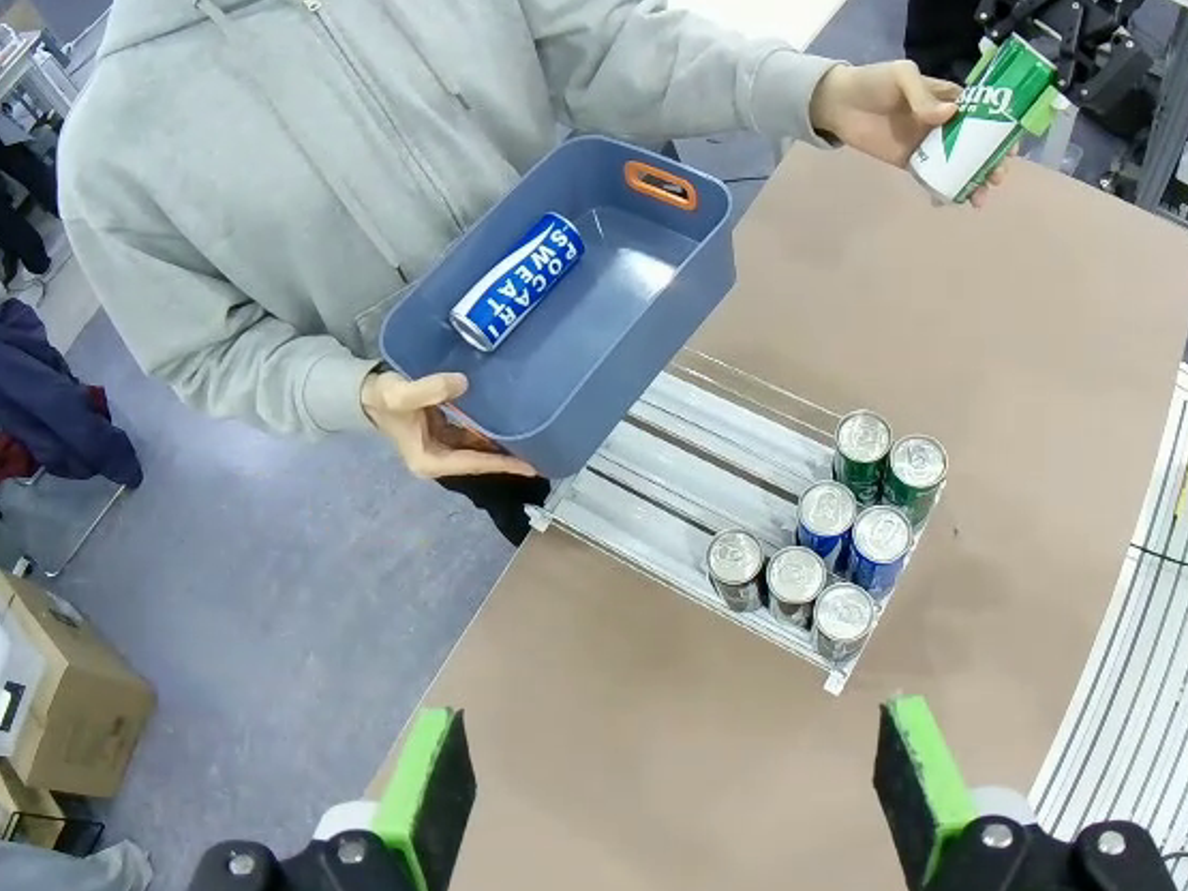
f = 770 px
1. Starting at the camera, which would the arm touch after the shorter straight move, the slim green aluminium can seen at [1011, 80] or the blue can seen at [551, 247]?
the slim green aluminium can
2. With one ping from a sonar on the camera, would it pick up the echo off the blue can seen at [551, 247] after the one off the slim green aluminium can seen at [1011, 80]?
yes
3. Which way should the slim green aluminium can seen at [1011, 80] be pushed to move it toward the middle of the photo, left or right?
left
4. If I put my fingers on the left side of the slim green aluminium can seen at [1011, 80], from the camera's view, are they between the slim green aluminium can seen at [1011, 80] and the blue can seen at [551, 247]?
yes
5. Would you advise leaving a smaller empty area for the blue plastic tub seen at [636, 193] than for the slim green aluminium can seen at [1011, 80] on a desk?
no
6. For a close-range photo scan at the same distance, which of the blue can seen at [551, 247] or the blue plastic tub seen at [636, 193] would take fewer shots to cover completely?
the blue can
